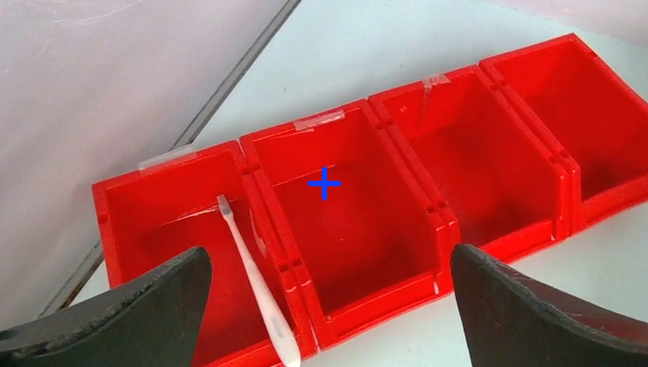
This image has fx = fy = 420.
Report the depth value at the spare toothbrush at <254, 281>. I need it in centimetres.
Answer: 33.0 cm
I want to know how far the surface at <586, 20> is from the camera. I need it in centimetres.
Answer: 57.1 cm
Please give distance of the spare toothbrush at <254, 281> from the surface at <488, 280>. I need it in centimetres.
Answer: 24.6 cm
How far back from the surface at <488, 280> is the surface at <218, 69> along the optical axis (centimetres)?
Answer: 42.3 cm
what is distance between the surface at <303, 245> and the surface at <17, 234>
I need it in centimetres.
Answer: 23.8 cm
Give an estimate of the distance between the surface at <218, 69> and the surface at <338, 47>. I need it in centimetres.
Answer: 15.3 cm
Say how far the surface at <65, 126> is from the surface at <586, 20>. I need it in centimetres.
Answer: 63.7 cm
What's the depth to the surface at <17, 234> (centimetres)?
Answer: 34.7 cm
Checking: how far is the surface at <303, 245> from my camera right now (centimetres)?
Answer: 38.8 cm
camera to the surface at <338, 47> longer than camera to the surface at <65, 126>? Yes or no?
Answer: yes
